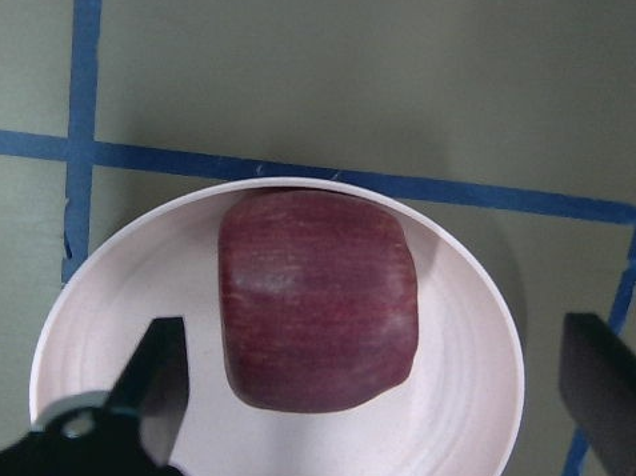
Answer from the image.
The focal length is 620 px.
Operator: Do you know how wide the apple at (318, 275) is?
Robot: 61 millimetres.
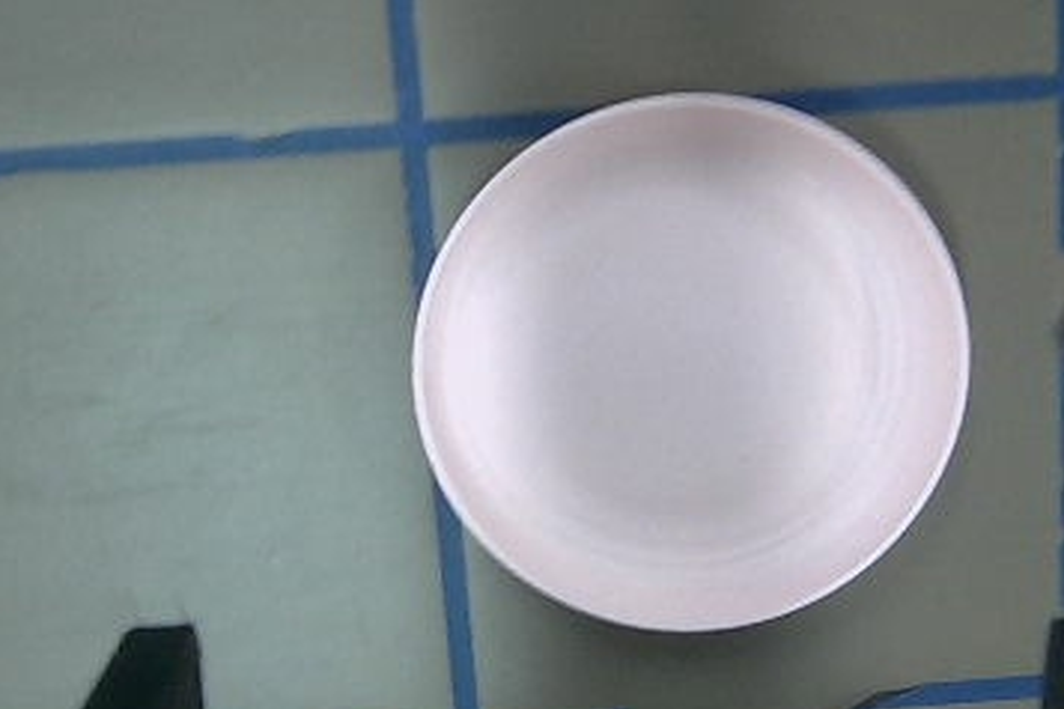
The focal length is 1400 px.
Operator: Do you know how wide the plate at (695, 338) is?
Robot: 199 millimetres.
